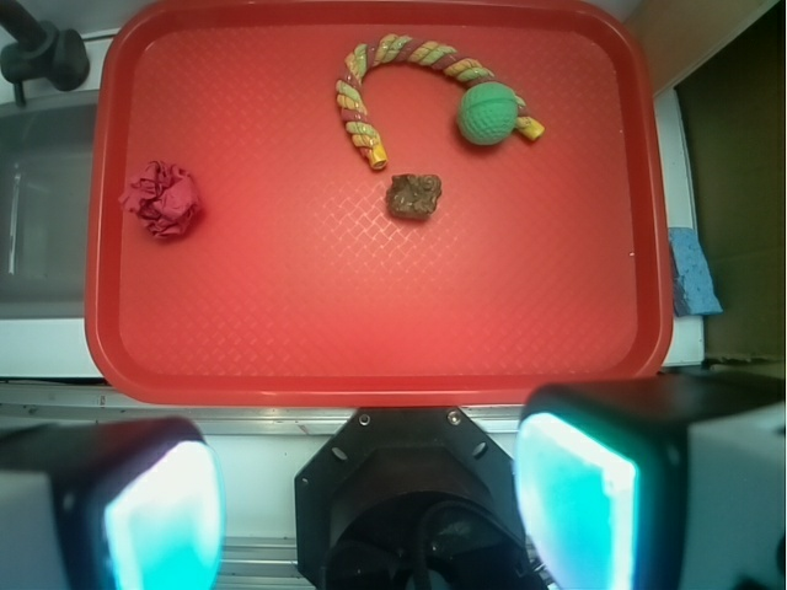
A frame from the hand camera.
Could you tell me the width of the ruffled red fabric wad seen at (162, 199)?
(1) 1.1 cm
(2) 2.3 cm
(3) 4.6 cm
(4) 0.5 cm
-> 3
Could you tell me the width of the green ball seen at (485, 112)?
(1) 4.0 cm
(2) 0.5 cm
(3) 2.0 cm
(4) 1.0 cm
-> 1
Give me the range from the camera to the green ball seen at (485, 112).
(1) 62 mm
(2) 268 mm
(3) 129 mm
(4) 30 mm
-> 2
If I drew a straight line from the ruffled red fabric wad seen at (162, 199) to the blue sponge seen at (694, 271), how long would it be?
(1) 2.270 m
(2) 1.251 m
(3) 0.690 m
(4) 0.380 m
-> 4
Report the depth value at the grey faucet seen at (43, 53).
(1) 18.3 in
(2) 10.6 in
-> 2
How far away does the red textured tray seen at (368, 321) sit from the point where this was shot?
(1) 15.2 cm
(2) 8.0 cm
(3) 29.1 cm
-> 3
